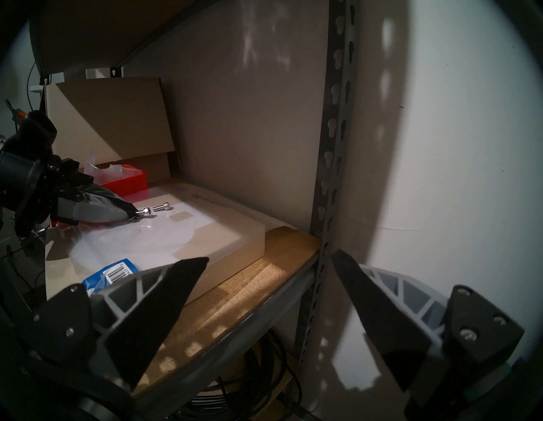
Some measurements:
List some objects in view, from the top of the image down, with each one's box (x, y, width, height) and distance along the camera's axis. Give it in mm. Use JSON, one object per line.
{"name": "clear plastic bag", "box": [84, 156, 58, 28], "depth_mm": 292}
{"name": "red box", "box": [100, 164, 47, 33], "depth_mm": 301}
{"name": "blue plastic packet", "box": [82, 259, 57, 37], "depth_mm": 140}
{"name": "black cable coil", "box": [167, 331, 135, 90], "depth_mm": 409}

